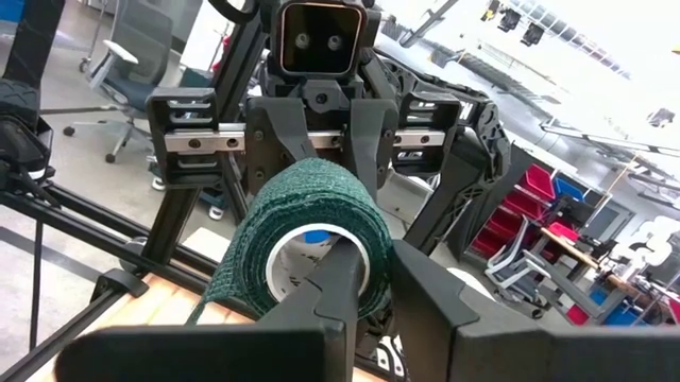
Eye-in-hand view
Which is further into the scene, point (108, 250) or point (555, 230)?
Point (555, 230).
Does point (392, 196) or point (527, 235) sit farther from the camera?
Point (392, 196).
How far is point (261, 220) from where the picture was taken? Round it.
0.1 metres.
